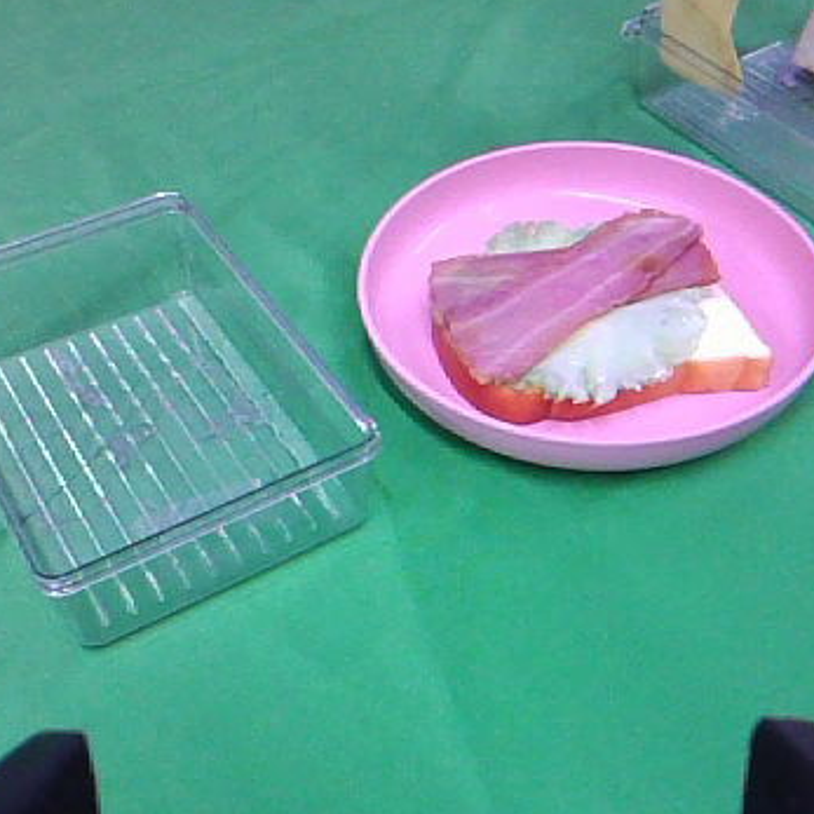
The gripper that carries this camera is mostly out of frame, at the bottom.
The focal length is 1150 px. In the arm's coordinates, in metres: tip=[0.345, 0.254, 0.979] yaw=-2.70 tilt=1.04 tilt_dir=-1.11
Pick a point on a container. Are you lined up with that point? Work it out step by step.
Container: at (167, 442)
Going straight down, the gripper lands: below the picture
Error right in the picture ≈ -0.106 m
Error up in the picture ≈ 0.280 m
Picture right, in the arm's axes = (cos(yaw), sin(yaw)) = (cos(-2.70), sin(-2.70)) = (-0.904, -0.427)
Picture up, in the arm's axes = (-sin(yaw), cos(yaw)) = (0.427, -0.904)
Move = error right · picture right + error up · picture up = -0.106 · (-0.904, -0.427) + 0.280 · (0.427, -0.904) = (0.215, -0.208) m
Goal = tip + move = (0.345, 0.254) + (0.215, -0.208) = (0.560, 0.046) m
Distance to move = √(0.215² + (-0.208)²) = 0.299 m
Lined up (within 0.02 m)? 0.299 ≥ 0.02, so no
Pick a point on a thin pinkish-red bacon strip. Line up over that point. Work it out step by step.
Thin pinkish-red bacon strip: at (505, 308)
Going straight down, the gripper lands: below the picture
Error right in the picture ≈ 0.039 m
Error up in the picture ≈ 0.333 m
Picture right, in the arm's axes = (cos(yaw), sin(yaw)) = (cos(-2.70), sin(-2.70)) = (-0.904, -0.427)
Picture up, in the arm's axes = (-sin(yaw), cos(yaw)) = (0.427, -0.904)
Move = error right · picture right + error up · picture up = 0.039 · (-0.904, -0.427) + 0.333 · (0.427, -0.904) = (0.107, -0.318) m
Goal = tip + move = (0.345, 0.254) + (0.107, -0.318) = (0.452, -0.064) m
Distance to move = √(0.107² + (-0.318)²) = 0.336 m
Already lined up (within 0.02 m)? 0.336 ≥ 0.02, so no
